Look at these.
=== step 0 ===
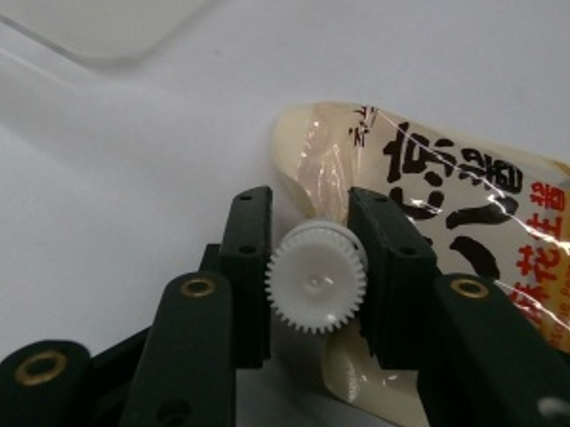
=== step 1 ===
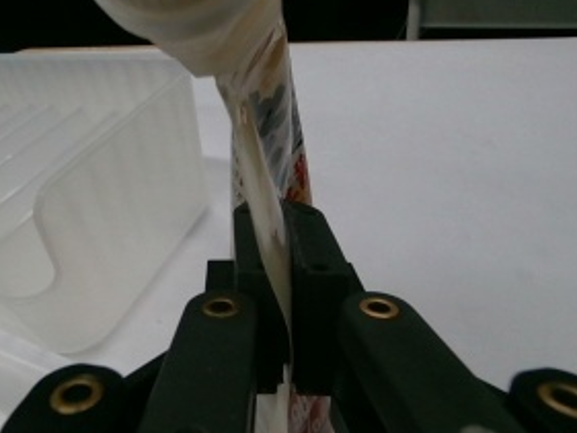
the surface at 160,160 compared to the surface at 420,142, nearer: the surface at 160,160
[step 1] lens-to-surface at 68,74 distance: 258 mm
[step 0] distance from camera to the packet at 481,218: 107 mm
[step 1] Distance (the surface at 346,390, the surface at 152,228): 162 mm
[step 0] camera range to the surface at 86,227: 112 mm
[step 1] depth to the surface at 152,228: 216 mm
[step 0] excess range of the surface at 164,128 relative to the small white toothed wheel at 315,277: 49 mm
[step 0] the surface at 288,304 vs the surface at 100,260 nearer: the surface at 288,304
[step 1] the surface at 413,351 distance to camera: 64 mm
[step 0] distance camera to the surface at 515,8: 185 mm
